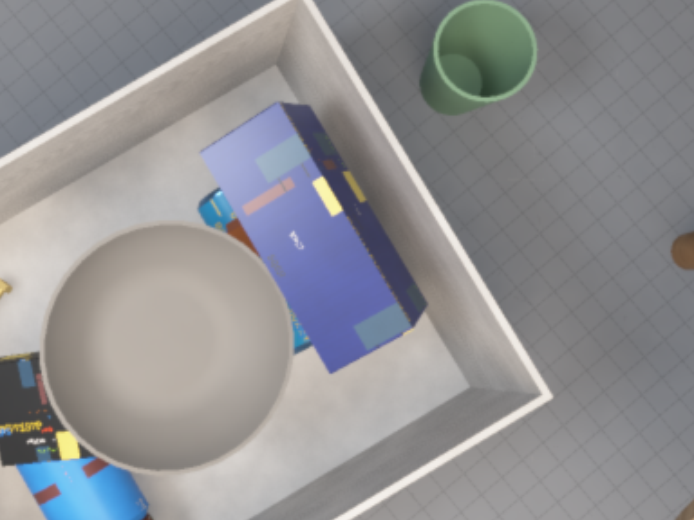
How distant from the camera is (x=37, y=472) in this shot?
743 mm

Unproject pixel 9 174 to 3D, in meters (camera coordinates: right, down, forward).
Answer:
(-0.217, -0.056, 0.687)

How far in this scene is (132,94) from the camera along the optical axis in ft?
2.240

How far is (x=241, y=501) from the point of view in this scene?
2.709ft

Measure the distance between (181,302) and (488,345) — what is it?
0.206 meters

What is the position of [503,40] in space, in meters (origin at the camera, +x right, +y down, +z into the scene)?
(0.112, -0.160, 0.830)

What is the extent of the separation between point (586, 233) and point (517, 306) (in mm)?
78

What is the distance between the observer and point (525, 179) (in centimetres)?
88.5

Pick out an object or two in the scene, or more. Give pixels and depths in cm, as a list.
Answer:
- bowl (167, 347): 70.2 cm
- cup (478, 58): 87.3 cm
- box (315, 233): 67.8 cm

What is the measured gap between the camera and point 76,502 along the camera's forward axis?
0.740 metres

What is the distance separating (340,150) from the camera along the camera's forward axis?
0.822 m

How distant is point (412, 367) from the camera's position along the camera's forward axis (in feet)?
2.805

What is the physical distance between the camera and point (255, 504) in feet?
2.714
